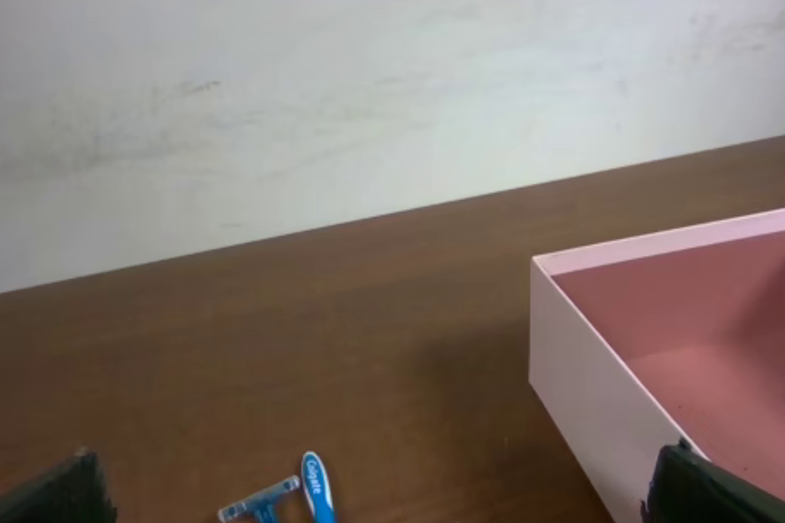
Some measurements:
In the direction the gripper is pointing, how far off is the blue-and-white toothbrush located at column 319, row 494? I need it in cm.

14.5 cm ahead.

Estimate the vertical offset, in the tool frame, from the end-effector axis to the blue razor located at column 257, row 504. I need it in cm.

The gripper should go 16.9 cm down.

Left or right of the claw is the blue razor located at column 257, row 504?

I'd say left.

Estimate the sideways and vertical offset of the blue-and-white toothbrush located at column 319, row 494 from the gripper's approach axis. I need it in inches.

Shift 1.3 in left and 6.3 in down.

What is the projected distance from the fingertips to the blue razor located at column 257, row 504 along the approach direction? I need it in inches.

5.8 in in the pointing direction.

